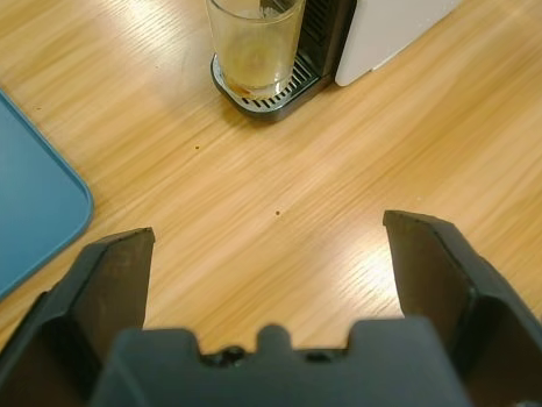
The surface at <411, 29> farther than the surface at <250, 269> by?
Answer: about 6.5 cm
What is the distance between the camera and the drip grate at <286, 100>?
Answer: about 32.5 cm
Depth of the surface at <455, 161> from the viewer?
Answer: about 33.8 cm
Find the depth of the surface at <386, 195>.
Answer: about 32.2 cm
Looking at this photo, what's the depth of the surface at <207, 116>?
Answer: about 34.4 cm
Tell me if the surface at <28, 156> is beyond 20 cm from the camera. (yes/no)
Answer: yes
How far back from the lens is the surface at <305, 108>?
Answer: about 35.2 cm
